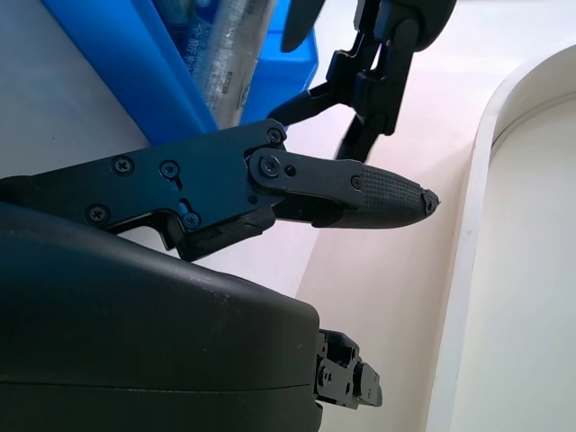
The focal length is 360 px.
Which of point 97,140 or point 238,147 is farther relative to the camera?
point 97,140

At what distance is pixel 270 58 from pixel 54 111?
0.157 meters

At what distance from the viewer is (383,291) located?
1.440ft

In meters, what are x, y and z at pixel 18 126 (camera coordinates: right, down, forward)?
(-0.137, -0.045, 0.174)

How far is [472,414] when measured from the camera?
1.177 ft

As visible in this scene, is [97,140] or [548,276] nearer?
[97,140]

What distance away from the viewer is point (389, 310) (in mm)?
427

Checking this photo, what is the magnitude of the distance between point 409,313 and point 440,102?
1.037 ft

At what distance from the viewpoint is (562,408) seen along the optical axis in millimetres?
341

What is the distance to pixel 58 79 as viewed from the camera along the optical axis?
0.187 m

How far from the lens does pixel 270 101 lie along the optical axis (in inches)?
10.32

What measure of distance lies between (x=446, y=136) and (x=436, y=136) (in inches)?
0.57

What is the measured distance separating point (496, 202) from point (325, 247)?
22.2 centimetres

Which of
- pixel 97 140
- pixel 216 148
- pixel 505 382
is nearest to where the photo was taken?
pixel 216 148

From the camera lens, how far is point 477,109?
503 mm

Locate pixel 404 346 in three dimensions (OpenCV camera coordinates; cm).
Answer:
(12.6, 14.9, 40.6)

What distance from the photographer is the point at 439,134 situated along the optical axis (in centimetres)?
50.4

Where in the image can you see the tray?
(136, 73)
